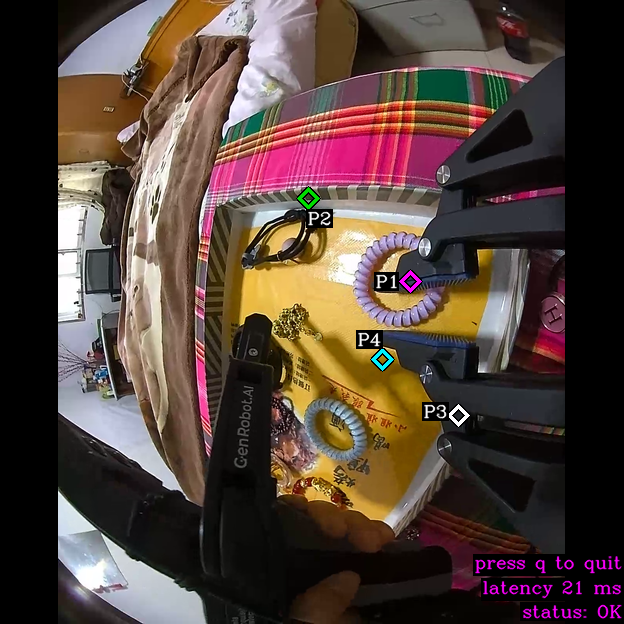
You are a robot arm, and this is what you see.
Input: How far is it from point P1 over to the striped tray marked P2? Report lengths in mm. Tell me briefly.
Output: approx 87 mm
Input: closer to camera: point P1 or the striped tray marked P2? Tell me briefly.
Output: point P1
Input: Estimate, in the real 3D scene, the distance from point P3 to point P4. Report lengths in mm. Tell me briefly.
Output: Close to 77 mm.
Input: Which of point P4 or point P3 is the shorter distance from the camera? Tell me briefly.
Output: Looks like point P3.
